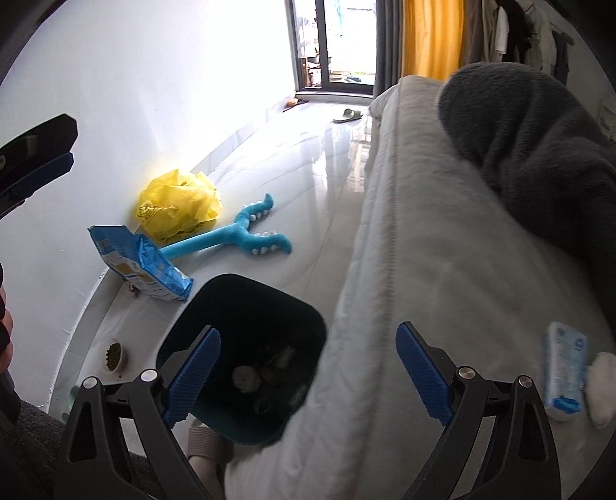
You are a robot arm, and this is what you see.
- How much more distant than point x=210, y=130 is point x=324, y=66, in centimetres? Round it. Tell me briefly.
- 58cm farther.
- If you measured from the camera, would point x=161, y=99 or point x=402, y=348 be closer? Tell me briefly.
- Point x=402, y=348 is closer to the camera.
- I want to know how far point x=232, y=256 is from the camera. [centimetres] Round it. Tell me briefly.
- Approximately 76cm.
